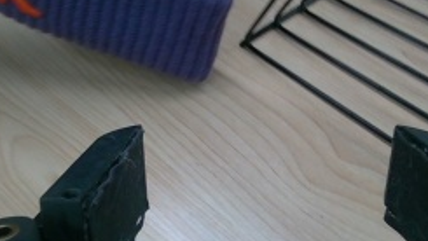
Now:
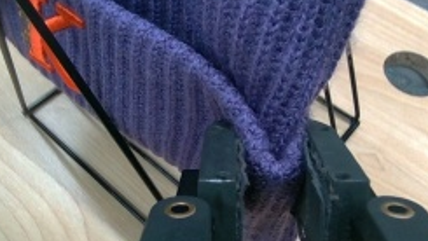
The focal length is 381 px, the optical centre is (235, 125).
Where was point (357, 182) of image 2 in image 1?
on the gripper
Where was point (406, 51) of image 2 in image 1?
out of view
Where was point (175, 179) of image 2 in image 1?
[413, 108]
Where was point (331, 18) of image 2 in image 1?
moved
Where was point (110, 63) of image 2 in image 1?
on the gripper
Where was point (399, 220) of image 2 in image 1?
on the gripper
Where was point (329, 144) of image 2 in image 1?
on the gripper
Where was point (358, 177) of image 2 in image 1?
on the gripper
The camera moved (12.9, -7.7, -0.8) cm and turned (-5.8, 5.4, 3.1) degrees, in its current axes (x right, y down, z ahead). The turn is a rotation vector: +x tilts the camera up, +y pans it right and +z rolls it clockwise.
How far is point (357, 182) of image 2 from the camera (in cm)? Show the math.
Same point in image 1: it moves with the camera, so can't triangulate
Depth ≈ 7.1 cm
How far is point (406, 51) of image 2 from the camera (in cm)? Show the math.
Same point in image 1: out of view, so can't triangulate
Depth ≈ 33.3 cm
